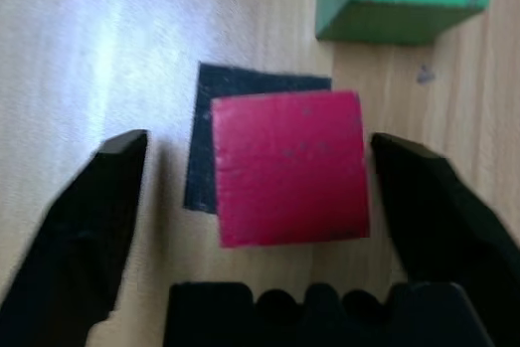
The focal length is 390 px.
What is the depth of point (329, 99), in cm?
10.8
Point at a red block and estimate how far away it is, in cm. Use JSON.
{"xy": [290, 178], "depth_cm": 10.7}
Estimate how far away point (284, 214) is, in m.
0.107
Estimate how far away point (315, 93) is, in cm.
10.8
